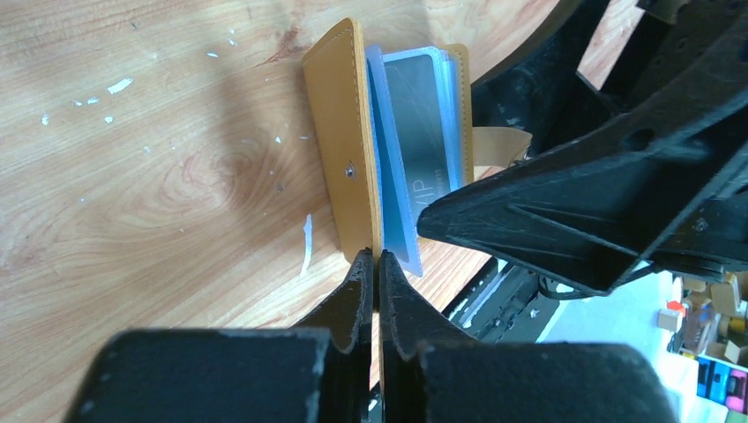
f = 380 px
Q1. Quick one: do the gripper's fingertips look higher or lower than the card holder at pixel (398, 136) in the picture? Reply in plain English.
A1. The gripper's fingertips are lower in the picture.

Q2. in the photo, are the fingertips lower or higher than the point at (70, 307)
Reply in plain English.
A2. The fingertips are higher in the photo.

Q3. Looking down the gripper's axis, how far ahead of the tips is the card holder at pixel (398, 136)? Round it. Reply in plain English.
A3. The forward offset of the card holder from the gripper's fingertips along the gripper's pointing direction is 7 centimeters.

